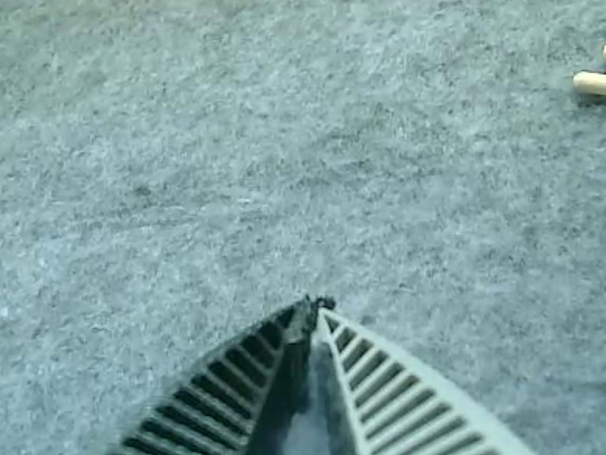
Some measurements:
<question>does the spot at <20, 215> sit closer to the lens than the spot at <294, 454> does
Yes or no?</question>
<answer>no</answer>
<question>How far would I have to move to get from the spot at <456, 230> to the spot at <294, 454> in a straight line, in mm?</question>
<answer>about 72 millimeters</answer>
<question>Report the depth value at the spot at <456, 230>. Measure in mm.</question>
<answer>about 190 millimeters</answer>
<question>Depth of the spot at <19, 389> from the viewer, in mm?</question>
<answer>about 226 millimeters</answer>
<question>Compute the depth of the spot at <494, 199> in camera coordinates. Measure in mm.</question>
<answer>about 189 millimeters</answer>
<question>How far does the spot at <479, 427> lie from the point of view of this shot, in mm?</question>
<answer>about 87 millimeters</answer>
